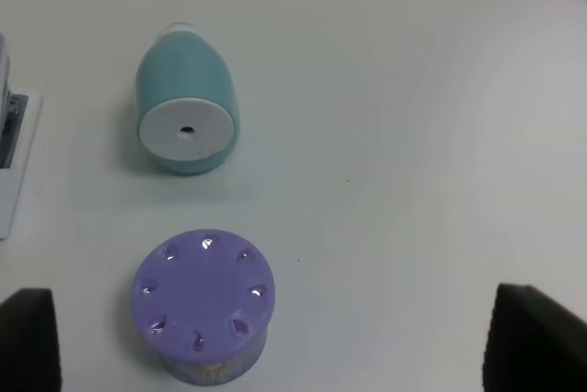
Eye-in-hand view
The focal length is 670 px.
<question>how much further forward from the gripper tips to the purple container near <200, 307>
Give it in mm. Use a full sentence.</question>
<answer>The approach-axis offset between the TCP and the purple container near <200, 307> is 194 millimetres.</answer>
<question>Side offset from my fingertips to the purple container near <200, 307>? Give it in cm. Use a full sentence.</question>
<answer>I need to move sideways to line up with the purple container near <200, 307>, and the move is 2.8 centimetres to the left.</answer>
